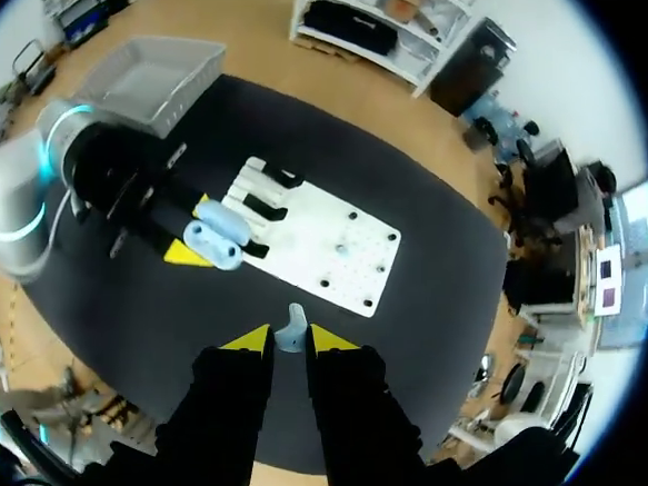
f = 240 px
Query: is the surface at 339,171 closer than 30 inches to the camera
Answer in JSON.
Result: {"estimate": true}
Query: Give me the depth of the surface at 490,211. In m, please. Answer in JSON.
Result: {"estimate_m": 1.540}
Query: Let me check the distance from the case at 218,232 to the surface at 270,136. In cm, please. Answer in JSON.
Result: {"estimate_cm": 29.3}
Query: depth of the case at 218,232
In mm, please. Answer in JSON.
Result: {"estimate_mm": 164}
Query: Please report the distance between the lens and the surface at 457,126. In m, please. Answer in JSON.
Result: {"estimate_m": 1.629}
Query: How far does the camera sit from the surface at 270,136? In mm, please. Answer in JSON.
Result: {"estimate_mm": 389}
